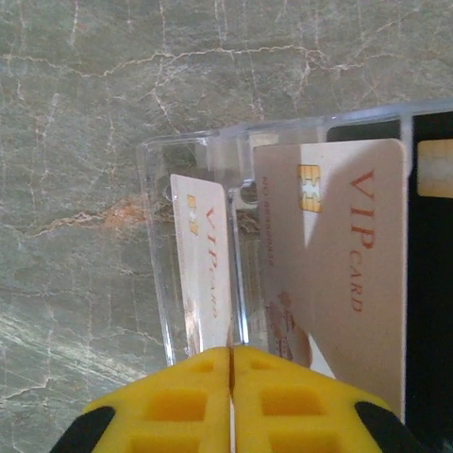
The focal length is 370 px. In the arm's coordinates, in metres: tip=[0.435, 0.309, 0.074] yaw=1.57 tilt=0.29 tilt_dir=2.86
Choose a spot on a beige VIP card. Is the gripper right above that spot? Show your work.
Beige VIP card: at (332, 198)
Where the gripper would land: (226, 328)
Error right in the picture ~ 0.022 m
Error up in the picture ~ 0.042 m
Picture right, in the arm's axes = (cos(yaw), sin(yaw)) = (cos(1.57), sin(1.57)) = (0.001, 1.000)
Picture up, in the arm's axes = (-sin(yaw), cos(yaw)) = (-1.000, 0.001)
Move = error right * picture right + error up * picture up = 0.022 * (0.001, 1.000) + 0.042 * (-1.000, 0.001) = (-0.042, 0.022) m
Target = tip + move = (0.435, 0.309) + (-0.042, 0.022) = (0.393, 0.331) m
Length of the move = sqrt((-0.042)**2 + 0.022**2) = 0.047 m
Lined up (within 0.02 m)? 0.047 >= 0.02, so no
